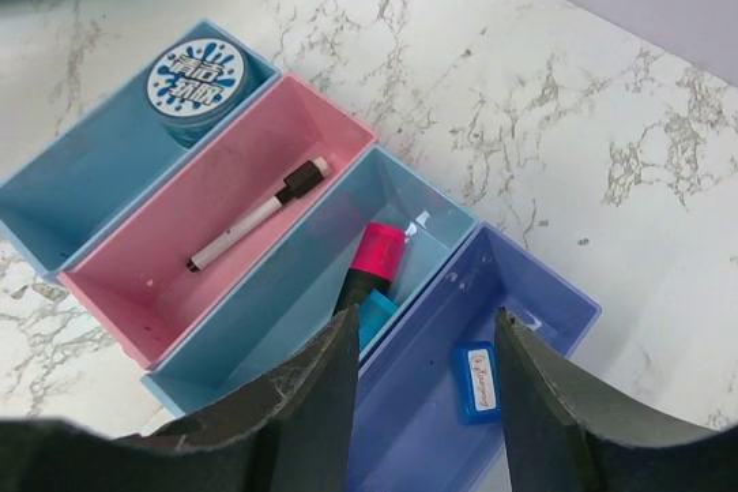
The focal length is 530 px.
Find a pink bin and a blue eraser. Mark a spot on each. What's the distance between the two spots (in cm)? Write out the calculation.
Pink bin: pixel (134, 284), depth ≈ 31.3 cm
Blue eraser: pixel (473, 360), depth ≈ 26.5 cm
Gap across the image ≈ 20.0 cm
Depth gap = 31.3 - 26.5 = 4.8 cm
Distance = √(gap across the image² + depth gap²) = √(20.0² + 4.8²) = 20.6 cm
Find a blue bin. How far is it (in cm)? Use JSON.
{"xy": [79, 188], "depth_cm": 33.0}
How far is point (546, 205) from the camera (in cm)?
35.7
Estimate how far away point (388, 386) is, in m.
0.312
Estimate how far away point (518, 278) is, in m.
0.297
